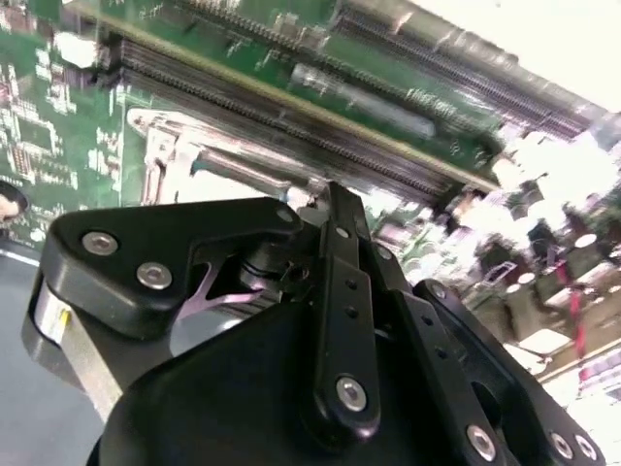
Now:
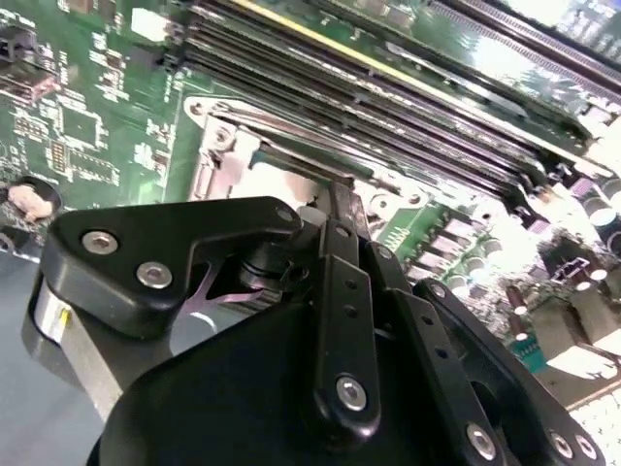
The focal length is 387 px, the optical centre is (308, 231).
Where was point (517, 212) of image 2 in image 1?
[439, 220]
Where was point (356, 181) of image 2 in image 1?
[292, 187]
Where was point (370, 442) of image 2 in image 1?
on the gripper
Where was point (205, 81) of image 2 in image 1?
[144, 94]
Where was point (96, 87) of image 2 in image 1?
[46, 98]
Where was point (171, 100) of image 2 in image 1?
[115, 112]
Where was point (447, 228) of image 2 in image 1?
[383, 232]
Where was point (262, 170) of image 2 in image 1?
[203, 176]
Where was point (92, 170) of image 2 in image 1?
[52, 173]
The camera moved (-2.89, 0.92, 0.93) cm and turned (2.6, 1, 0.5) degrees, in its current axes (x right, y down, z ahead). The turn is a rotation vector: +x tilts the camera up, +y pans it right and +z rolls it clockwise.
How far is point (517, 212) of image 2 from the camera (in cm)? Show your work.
Match in image 1: (439, 220)
Lens distortion: small
Corrected for the turn = (439, 220) rotated by (-2.6, -1, -0.5) degrees = (431, 236)
Shift in x = 431 − 517 = -86 px
Pixels from centre = 431 − 308 = 123 px
Depth = (focal length × move right − pixels from centre × move ahead) ÷ shift = (387 × (-2.89) − 123 × 0.93) ÷ (-86) = (-1118.43 − 114.39) ÷ (-86) = -1232.82 ÷ (-86) = 14.3 cm
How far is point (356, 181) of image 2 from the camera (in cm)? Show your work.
Match in image 1: (292, 187)
Lens distortion: small
Corrected for the turn = (292, 187) rotated by (-2.6, -1, -0.5) degrees = (285, 205)
Shift in x = 285 − 356 = -71 px
Pixels from centre = 285 − 308 = -23 px
Depth = (focal length × move right − pixels from centre × move ahead) ÷ shift = (387 × (-2.89) − (-23) × 0.93) ÷ (-71) = (-1118.43 − (-21.39)) ÷ (-71) = -1097.04 ÷ (-71) = 15.5 cm
